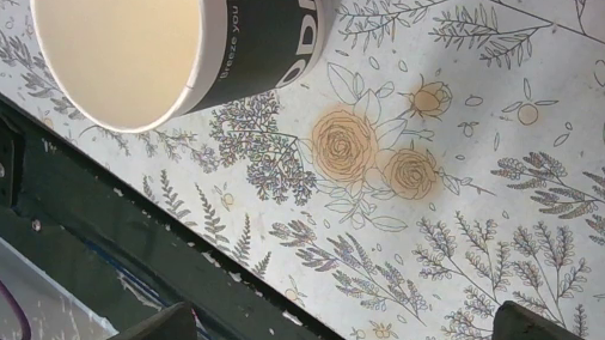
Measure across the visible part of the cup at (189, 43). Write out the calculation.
Real size ≈ 12.7 cm
Edges: (38, 43), (323, 43)
Apparent size = 323 - 38 = 285 px
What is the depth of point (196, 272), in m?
0.366
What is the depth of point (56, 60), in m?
0.209
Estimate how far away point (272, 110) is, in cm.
29.8
